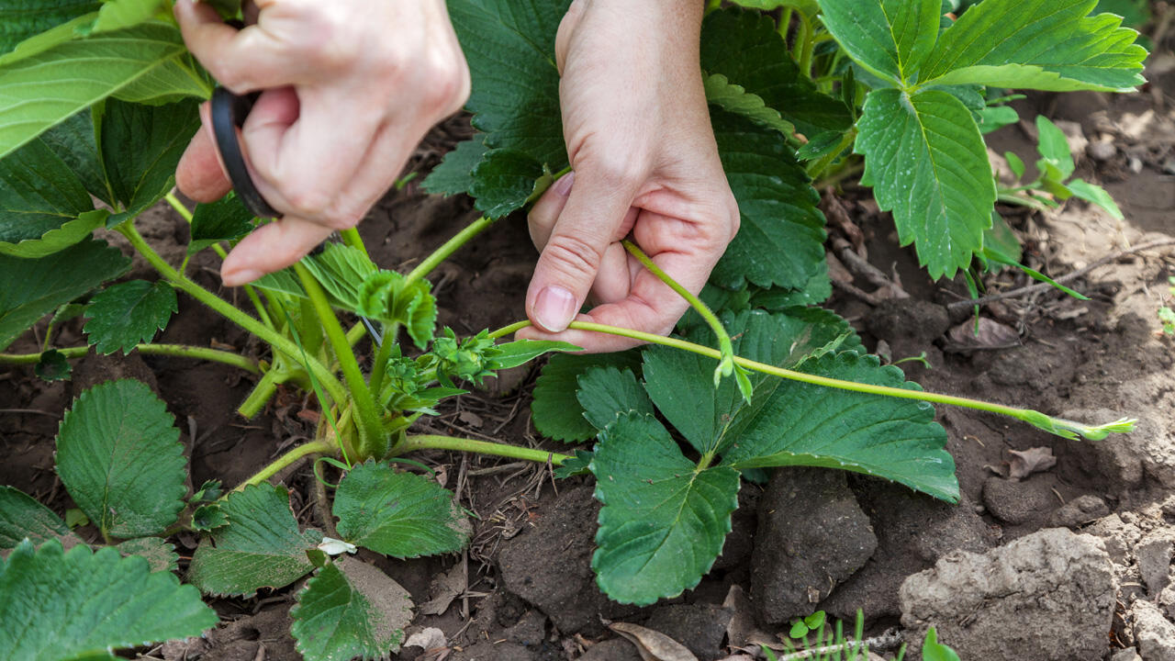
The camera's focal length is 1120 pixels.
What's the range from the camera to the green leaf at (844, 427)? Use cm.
49.8 centimetres.

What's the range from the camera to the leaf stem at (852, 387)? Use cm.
48.8 centimetres.

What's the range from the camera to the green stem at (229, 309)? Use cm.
51.3 centimetres.

